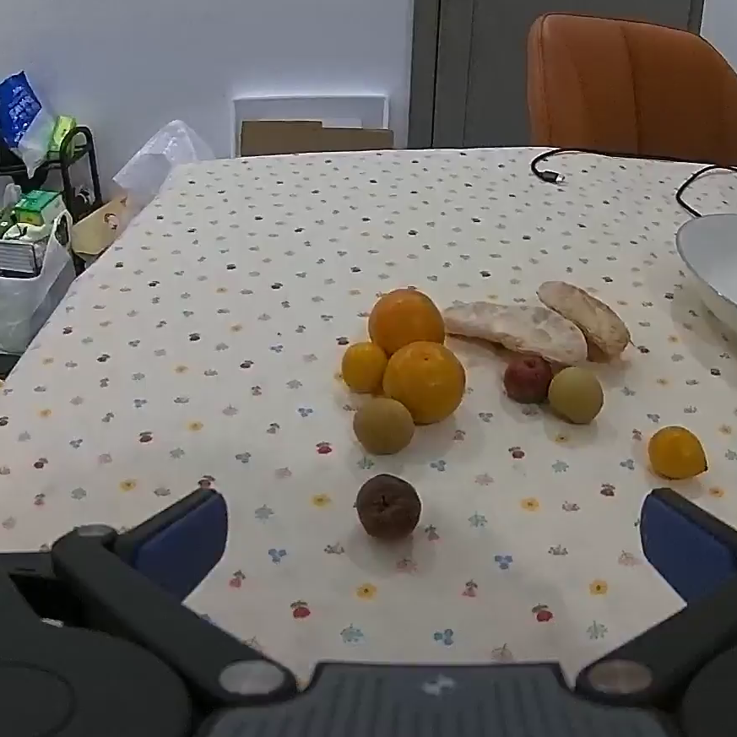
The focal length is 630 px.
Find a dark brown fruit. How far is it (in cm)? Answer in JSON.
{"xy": [385, 503], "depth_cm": 24.2}
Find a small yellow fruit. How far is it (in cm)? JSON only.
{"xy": [676, 453], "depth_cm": 27.7}
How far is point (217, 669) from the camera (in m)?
0.06
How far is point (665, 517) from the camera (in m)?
0.12
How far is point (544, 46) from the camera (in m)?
0.74
